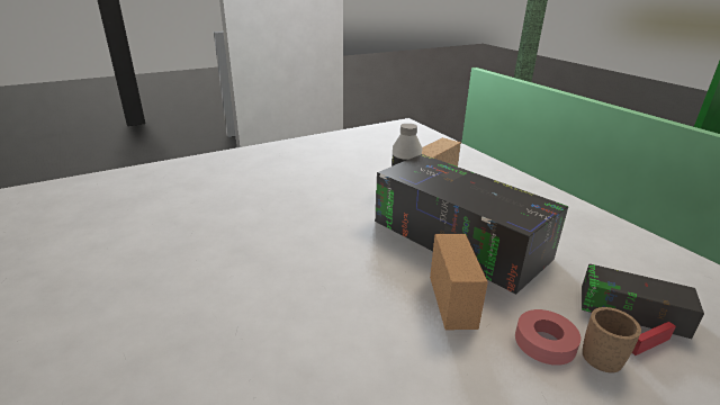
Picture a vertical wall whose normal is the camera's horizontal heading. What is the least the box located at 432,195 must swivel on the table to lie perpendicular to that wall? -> approx. 45 deg
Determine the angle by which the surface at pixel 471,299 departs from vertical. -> approx. 0 deg
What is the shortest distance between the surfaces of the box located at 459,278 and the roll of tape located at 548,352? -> approx. 1.6 in
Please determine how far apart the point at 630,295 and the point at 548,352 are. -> approx. 5.4 in
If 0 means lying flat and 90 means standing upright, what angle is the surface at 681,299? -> approx. 0 deg
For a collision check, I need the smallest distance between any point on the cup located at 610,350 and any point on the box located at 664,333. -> approx. 0.5 in
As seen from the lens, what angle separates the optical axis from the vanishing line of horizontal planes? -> approx. 28 deg
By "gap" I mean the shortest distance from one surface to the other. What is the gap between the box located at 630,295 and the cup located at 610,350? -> approx. 2.0 in
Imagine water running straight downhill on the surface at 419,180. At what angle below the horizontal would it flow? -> approx. 0 deg
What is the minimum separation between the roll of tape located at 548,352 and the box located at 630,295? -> approx. 2.0 in
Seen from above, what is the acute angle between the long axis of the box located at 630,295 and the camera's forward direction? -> approx. 67 deg
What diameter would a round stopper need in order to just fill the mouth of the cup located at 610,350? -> approx. 1.5 in
